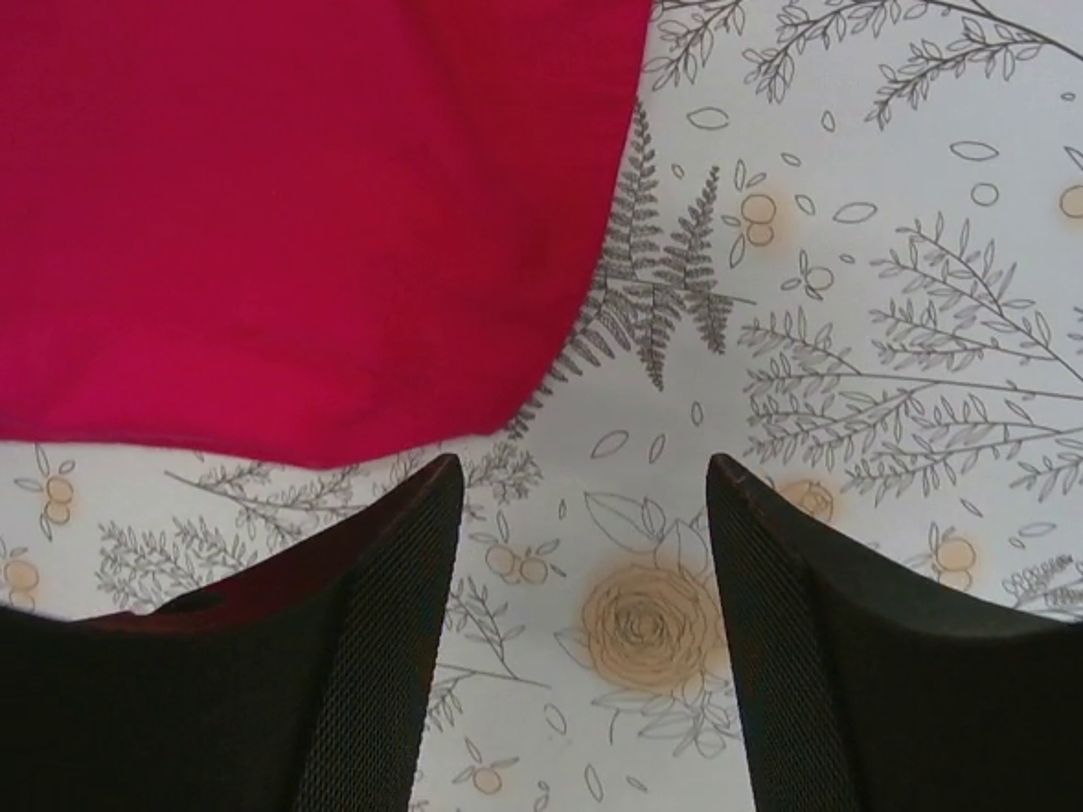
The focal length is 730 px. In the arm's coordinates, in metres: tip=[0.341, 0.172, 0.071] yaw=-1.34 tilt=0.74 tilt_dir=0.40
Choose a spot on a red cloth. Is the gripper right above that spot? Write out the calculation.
Red cloth: at (307, 160)
Where the gripper would land: (614, 419)
Offset right in the image: about -0.084 m
Offset up in the image: about 0.071 m
Image right, in the arm's axes = (cos(yaw), sin(yaw)) = (cos(-1.34), sin(-1.34)) = (0.229, -0.973)
Image up, in the arm's axes = (-sin(yaw), cos(yaw)) = (0.973, 0.229)
Move = offset right * image right + offset up * image up = -0.084 * (0.229, -0.973) + 0.071 * (0.973, 0.229) = (0.050, 0.098) m
New position = tip + move = (0.341, 0.172) + (0.050, 0.098) = (0.391, 0.270) m
Length of the move = sqrt(0.050^2 + 0.098^2) = 0.110 m
Lined up (within 0.02 m)? 0.110 >= 0.02, so no
